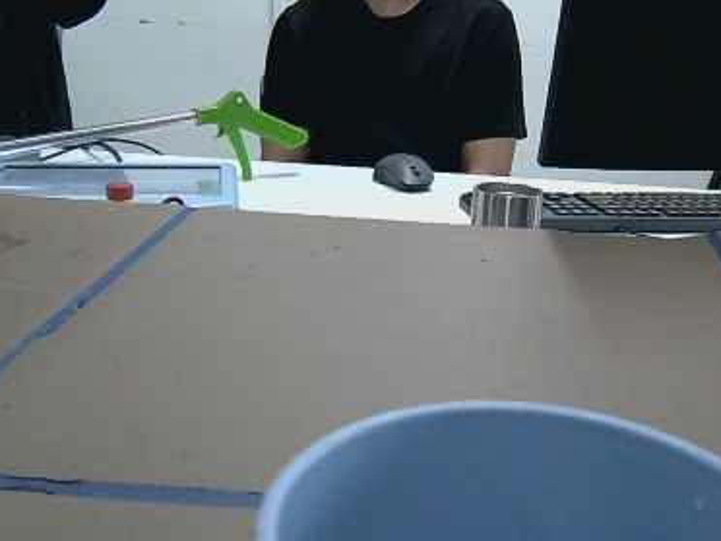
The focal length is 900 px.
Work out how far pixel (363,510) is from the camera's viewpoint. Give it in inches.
The depth is 5.9 in.
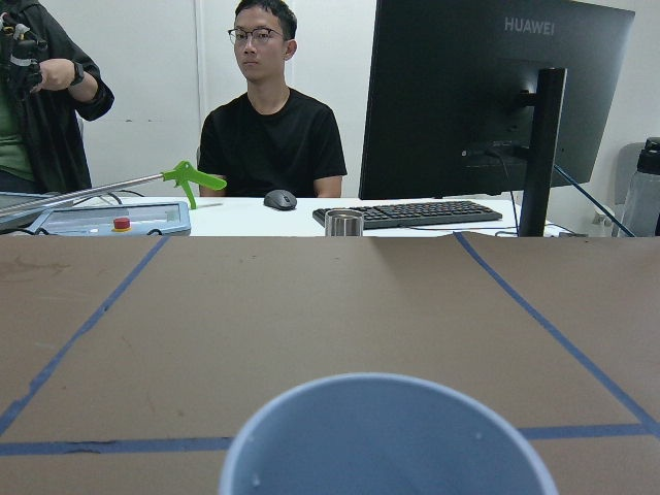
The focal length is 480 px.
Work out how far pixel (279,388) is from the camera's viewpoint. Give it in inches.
The depth is 12.9 in.
